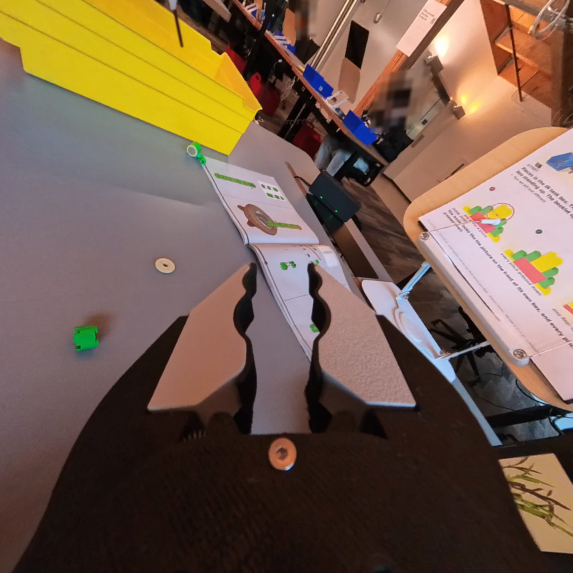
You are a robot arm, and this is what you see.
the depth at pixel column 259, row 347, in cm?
Somewhere near 24.9 centimeters.
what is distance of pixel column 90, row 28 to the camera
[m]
Around 0.263 meters.
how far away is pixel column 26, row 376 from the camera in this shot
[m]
The depth is 0.141 meters.
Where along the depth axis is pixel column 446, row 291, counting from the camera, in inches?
147.5 inches from the camera.
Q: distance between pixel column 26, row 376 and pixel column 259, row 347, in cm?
They're about 16.5 centimeters apart.
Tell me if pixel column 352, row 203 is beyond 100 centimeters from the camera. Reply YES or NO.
NO.
